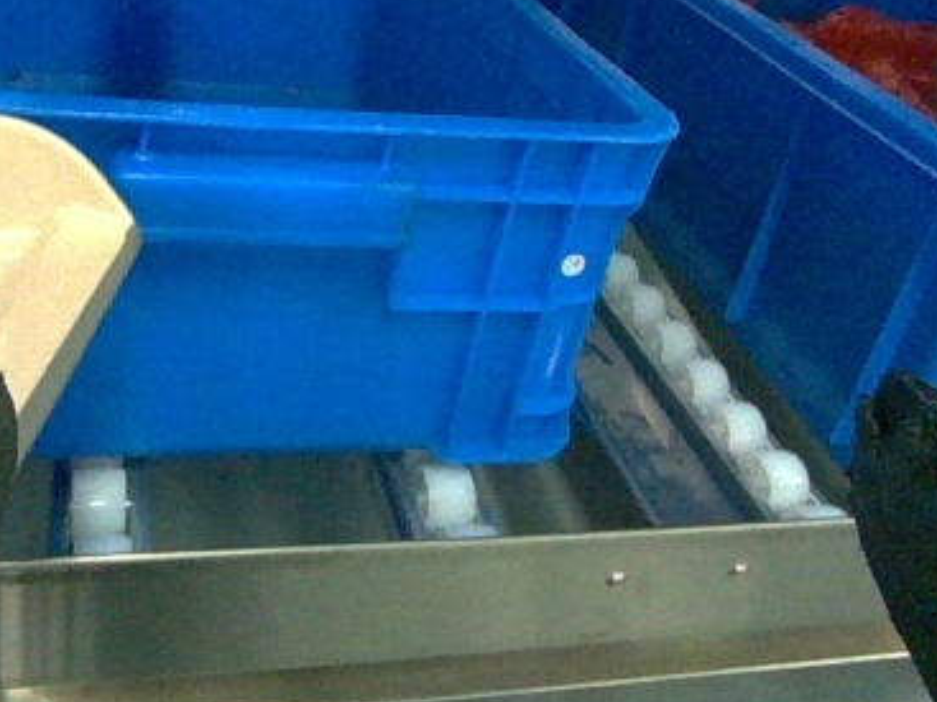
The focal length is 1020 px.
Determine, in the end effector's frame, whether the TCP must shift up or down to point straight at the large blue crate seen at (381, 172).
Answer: down
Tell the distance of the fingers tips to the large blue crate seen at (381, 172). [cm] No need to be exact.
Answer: 25 cm
